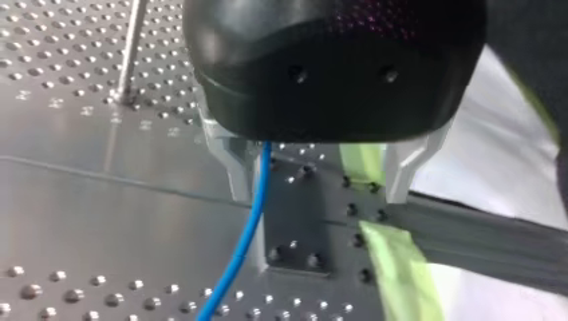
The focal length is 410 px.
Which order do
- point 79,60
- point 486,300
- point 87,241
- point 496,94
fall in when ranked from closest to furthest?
point 87,241
point 79,60
point 486,300
point 496,94

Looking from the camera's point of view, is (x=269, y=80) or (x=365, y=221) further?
(x=365, y=221)

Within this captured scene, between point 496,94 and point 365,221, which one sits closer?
point 365,221

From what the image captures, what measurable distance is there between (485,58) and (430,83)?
2.526 feet

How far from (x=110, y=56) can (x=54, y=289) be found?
199 millimetres

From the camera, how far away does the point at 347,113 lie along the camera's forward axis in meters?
0.091

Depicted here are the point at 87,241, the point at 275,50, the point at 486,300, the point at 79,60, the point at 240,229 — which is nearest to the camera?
the point at 275,50

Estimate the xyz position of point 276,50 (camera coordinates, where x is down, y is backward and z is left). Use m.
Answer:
(-0.023, -0.077, 0.002)

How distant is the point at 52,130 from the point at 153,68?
10.5 cm

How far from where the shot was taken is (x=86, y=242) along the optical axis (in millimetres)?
234

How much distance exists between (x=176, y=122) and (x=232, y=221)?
9.4cm

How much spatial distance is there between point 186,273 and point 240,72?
0.192 metres

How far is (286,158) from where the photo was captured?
347 mm

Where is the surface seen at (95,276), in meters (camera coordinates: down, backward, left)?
(0.057, -0.225, 0.106)

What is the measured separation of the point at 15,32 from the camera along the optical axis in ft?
0.996

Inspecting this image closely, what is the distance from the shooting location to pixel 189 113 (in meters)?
0.330

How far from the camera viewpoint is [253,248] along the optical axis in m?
0.279

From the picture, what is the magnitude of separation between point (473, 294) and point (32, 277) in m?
0.318

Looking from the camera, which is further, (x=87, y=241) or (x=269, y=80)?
(x=87, y=241)

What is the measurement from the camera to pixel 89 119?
0.938 ft

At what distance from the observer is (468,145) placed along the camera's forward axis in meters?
0.510

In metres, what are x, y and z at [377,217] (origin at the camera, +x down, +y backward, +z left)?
(0.038, -0.348, -0.076)

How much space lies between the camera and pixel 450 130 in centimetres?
51.1
